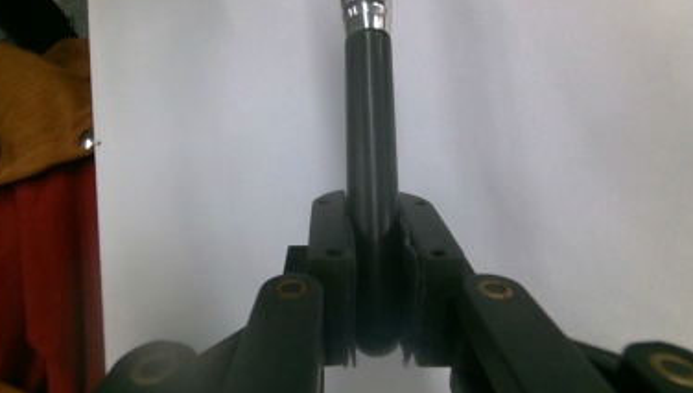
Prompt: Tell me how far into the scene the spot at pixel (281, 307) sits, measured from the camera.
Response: Close to 6.3 centimeters.

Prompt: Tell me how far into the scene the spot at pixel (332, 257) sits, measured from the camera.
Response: Close to 7.4 centimeters.

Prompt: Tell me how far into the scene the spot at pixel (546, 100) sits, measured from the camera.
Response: Close to 15.2 centimeters.

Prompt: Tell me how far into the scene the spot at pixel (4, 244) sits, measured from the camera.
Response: Close to 21.0 centimeters.

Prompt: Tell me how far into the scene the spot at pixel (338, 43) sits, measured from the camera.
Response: Close to 17.3 centimeters.

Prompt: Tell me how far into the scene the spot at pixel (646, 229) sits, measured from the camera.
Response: Close to 13.5 centimeters.

